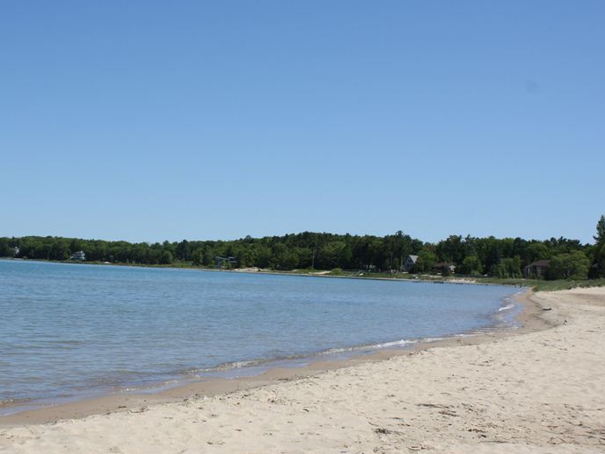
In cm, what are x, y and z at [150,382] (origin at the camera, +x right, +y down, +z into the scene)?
(-305, 314, 1158)

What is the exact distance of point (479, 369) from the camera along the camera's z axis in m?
12.1

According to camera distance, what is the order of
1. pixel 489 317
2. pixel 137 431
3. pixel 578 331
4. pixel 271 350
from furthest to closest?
pixel 489 317 > pixel 578 331 > pixel 271 350 > pixel 137 431

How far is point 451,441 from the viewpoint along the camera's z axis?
673 centimetres

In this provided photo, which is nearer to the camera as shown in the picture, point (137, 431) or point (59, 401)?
point (137, 431)

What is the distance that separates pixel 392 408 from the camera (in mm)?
8475

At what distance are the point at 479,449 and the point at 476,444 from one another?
18 centimetres

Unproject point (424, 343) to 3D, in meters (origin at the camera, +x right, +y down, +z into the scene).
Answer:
(3.93, 3.80, 19.62)

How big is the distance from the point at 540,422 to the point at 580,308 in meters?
30.3

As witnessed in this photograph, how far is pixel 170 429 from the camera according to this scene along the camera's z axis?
7213mm

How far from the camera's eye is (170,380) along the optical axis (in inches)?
471

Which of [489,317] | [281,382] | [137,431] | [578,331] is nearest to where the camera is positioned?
[137,431]

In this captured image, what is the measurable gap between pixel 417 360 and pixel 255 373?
3.68 m

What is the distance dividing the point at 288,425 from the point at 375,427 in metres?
1.08

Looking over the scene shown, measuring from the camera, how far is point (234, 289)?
6208cm

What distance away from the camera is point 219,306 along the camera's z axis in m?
34.4

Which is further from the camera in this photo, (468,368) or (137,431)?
(468,368)

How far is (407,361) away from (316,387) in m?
3.93

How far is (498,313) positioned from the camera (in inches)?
1459

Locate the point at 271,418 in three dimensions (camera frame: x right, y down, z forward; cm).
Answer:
(-42, 255, 781)

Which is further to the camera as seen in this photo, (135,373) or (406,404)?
(135,373)

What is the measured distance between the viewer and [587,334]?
1911cm

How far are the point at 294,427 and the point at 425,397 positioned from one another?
2.81 metres
